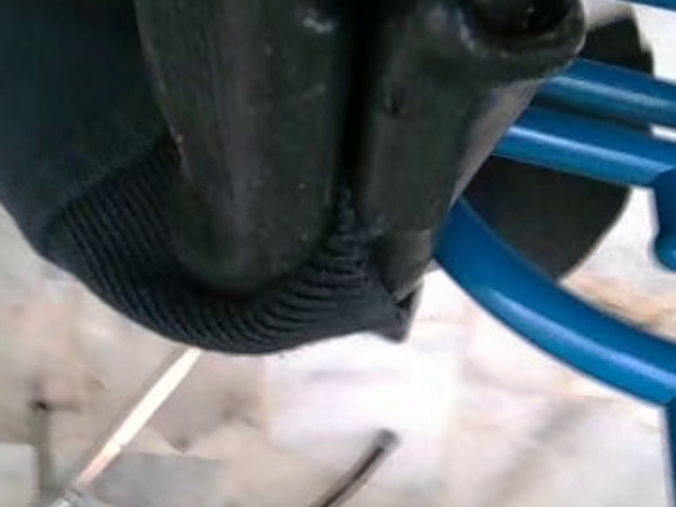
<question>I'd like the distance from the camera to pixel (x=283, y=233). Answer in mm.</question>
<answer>72 mm.</answer>
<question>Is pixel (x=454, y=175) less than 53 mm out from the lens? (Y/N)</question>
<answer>N.</answer>
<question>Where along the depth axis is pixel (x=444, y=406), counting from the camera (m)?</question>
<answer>1.114 m.</answer>
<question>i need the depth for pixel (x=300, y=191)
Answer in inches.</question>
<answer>2.7 in.</answer>
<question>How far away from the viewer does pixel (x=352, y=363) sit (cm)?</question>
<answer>108.7 cm.</answer>
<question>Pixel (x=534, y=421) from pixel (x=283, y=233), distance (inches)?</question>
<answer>43.7 in.</answer>
